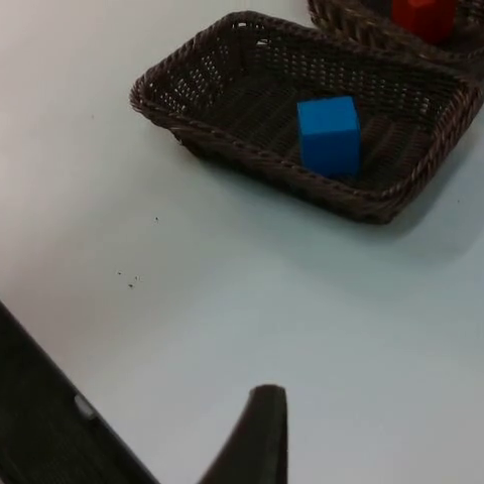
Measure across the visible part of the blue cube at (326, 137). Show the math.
Real span: about 5.0 cm
Endpoints: (301, 140), (359, 134)
Apparent span = sqrt((359 - 301)^2 + (140 - 134)^2) = 58 px
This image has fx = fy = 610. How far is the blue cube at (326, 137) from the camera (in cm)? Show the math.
Distance = focal length * real span / apparent span = 610 * 5.0 / 58 = 52.6 cm
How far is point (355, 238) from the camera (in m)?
0.528
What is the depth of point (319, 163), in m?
0.549
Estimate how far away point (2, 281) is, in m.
0.516
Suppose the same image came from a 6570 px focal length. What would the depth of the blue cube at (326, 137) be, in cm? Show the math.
Distance = focal length * real span / apparent span = 6570 * 5.0 / 58 = 566.4 cm
